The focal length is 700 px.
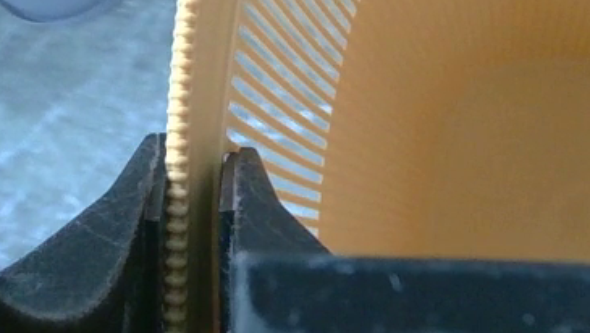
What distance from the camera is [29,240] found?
560 millimetres

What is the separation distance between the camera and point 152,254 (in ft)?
0.28

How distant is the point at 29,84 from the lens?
58.9 centimetres

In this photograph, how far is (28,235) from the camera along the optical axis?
56.0 cm

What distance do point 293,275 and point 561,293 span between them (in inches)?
0.52

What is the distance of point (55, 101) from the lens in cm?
57.4

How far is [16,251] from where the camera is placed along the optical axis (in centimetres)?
56.2

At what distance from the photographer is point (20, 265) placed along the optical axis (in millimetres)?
79

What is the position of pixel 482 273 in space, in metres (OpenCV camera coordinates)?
(0.009, 0.005, 0.037)

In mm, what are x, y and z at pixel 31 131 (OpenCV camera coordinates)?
(-224, -29, 580)

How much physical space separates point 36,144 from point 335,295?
0.58m

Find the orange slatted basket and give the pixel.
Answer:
(585, 94)

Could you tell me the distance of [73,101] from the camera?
56.6cm
